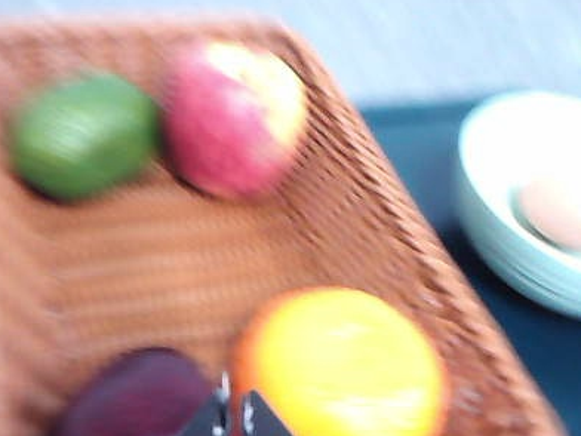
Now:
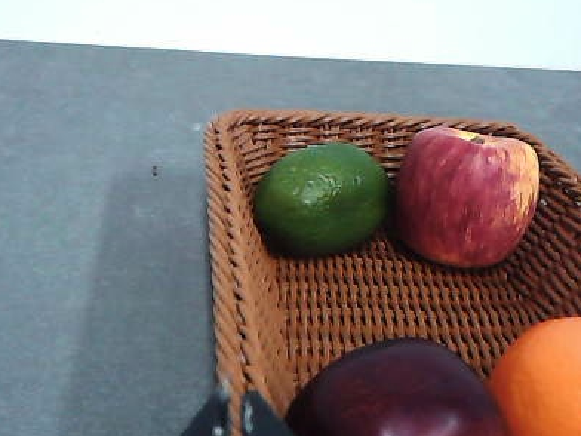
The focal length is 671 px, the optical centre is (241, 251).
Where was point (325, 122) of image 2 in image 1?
[85, 36]
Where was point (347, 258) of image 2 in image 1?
[120, 195]
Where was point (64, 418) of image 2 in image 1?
out of view
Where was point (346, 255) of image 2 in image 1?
[118, 191]
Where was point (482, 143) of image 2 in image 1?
[243, 77]
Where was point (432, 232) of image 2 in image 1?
[202, 170]
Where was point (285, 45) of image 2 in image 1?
out of view
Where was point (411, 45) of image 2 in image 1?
out of view
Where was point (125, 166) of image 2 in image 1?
out of view
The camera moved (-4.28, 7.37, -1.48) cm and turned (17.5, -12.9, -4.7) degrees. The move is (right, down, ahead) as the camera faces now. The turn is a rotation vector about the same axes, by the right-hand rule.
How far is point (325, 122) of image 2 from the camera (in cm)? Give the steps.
Same point in image 1: (85, 36)
Lens distortion: small
Without the rotation = (85, 36) rotated by (-17.5, 12.9, 4.7) degrees = (252, 246)
Parallax in y = 246 − 122 = 124 px
Pixels from centre = 246 − 251 = -5 px
Depth = (focal length × move down − pixels from centre × move ahead) / parallax = (671 × 7.37 − (-5) × (-1.48)) / 124 = (4945.27 − 7.4) / 124 = 4937.87 / 124 = 39.8 cm
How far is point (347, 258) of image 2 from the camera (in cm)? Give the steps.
Same point in image 1: (120, 195)
Lens distortion: small
Without the rotation = (120, 195) rotated by (-17.5, 12.9, 4.7) degrees = (269, 399)
Parallax in y = 399 − 258 = 141 px
Pixels from centre = 399 − 251 = 148 px
Depth = (focal length × move down − pixels from centre × move ahead) / parallax = (671 × 7.37 − 148 × (-1.48)) / 141 = (4945.27 − (-219.04)) / 141 = 5164.31 / 141 = 36.6 cm
